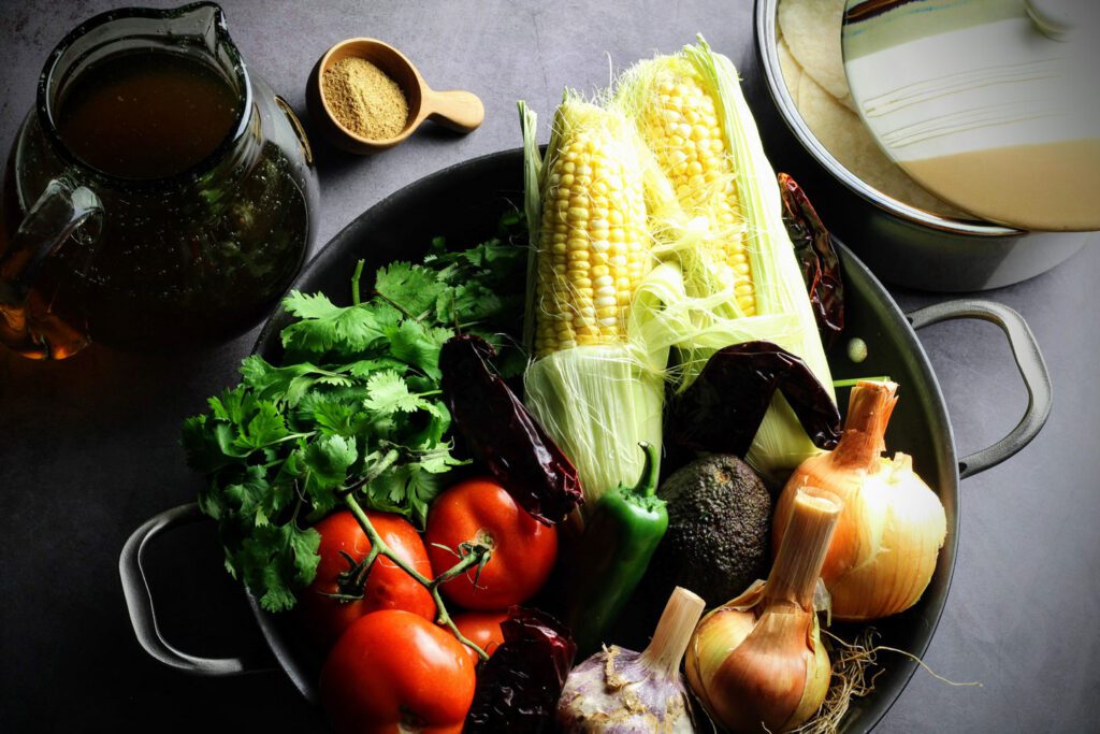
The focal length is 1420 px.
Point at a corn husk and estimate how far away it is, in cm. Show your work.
Position in the image: (714, 275)
Edges: (678, 54), (790, 470)
Apparent size = sqrt((790 - 678)^2 + (470 - 54)^2) = 431 px
Real size ≈ 21.3 cm
Depth = focal length * real size / apparent size = 1420 * 21.3 / 431 = 70.2 cm
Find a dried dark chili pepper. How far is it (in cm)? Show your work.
Position in the image: (505, 432)
Edges: (444, 345), (564, 516)
Apparent size = sqrt((564 - 444)^2 + (516 - 345)^2) = 209 px
Real size ≈ 9.7 cm
Depth = focal length * real size / apparent size = 1420 * 9.7 / 209 = 65.9 cm
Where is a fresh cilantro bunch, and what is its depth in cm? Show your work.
Position in the image: (351, 407)
Edges: (222, 543), (519, 216)
Apparent size = sqrt((519 - 222)^2 + (543 - 216)^2) = 442 px
Real size ≈ 20.2 cm
Depth = focal length * real size / apparent size = 1420 * 20.2 / 442 = 64.9 cm
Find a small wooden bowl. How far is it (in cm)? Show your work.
Position in the image: (407, 81)
Edges: (310, 83), (485, 113)
Apparent size = sqrt((485 - 310)^2 + (113 - 83)^2) = 178 px
Real size ≈ 9.6 cm
Depth = focal length * real size / apparent size = 1420 * 9.6 / 178 = 76.6 cm
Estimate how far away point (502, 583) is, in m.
0.659
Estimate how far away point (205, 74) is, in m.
0.626
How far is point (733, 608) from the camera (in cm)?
65.1
